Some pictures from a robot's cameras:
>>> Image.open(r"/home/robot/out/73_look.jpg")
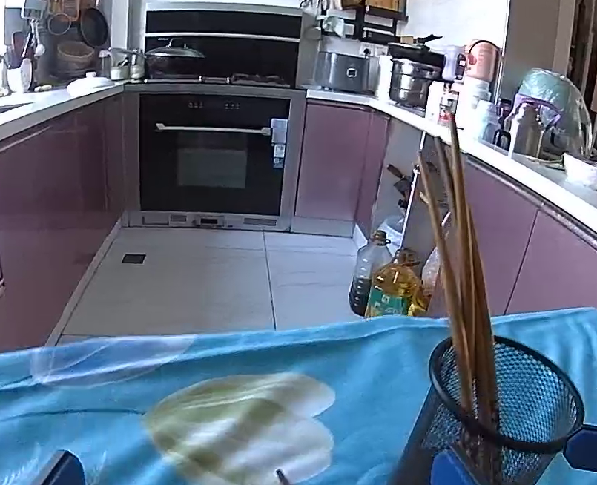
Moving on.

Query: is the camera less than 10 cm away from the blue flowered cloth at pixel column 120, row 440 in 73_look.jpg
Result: no
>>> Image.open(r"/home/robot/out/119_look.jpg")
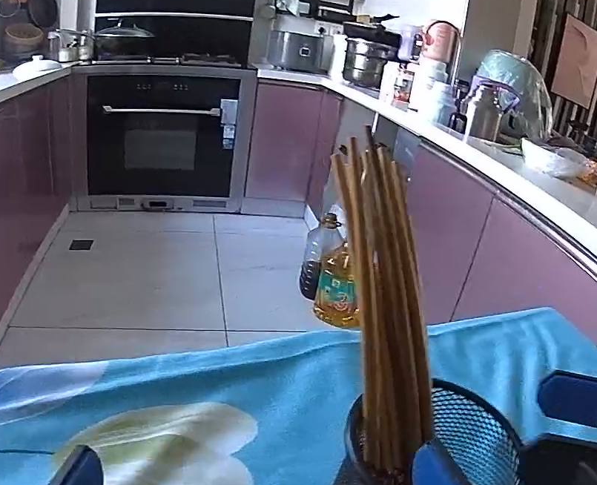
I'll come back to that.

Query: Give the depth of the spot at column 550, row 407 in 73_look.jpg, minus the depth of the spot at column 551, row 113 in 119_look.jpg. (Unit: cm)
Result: -131.2
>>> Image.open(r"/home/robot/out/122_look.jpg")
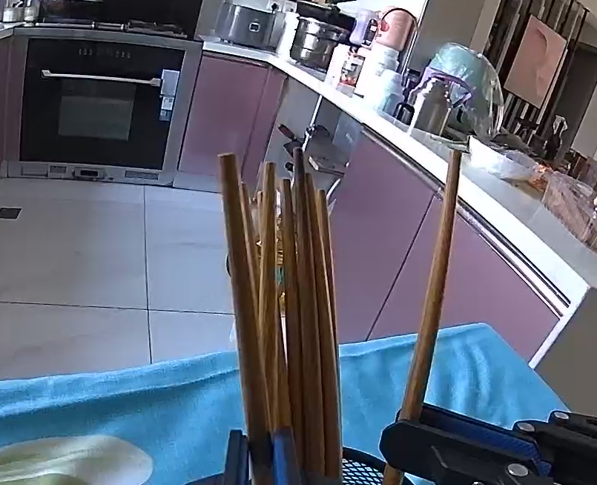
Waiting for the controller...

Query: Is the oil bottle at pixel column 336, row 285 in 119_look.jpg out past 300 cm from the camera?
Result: no
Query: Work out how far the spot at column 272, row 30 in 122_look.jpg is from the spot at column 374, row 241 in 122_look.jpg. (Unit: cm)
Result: 160.7
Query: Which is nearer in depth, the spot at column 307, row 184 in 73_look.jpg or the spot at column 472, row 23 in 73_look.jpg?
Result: spot at column 472, row 23 in 73_look.jpg
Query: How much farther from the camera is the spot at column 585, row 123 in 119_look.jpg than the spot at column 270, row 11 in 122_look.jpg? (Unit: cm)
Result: 79.9
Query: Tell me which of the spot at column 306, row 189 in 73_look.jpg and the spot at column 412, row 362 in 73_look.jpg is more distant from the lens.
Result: spot at column 306, row 189 in 73_look.jpg
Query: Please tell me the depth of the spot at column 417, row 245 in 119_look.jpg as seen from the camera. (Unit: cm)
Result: 132.8
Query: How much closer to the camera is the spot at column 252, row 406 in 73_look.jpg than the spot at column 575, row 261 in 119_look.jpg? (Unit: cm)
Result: 40.7
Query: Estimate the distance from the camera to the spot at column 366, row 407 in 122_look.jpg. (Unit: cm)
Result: 34.7
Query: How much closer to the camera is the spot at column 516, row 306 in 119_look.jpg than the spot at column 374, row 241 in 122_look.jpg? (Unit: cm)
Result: 32.9
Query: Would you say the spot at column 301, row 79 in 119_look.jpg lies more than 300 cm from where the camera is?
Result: no
